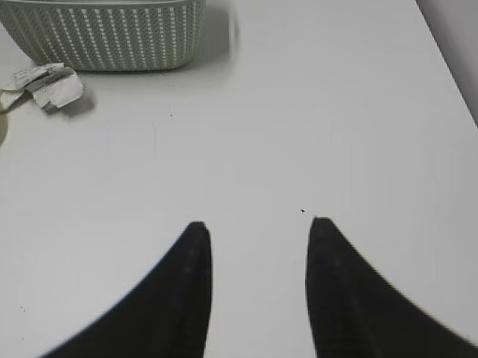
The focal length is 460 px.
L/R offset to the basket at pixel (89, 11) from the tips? 15.0 centimeters to the left
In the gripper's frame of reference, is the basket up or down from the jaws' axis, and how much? 2.3 centimeters up
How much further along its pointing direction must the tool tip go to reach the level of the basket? 34.2 centimeters
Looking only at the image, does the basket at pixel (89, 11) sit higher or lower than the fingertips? higher
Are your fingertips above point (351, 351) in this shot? yes
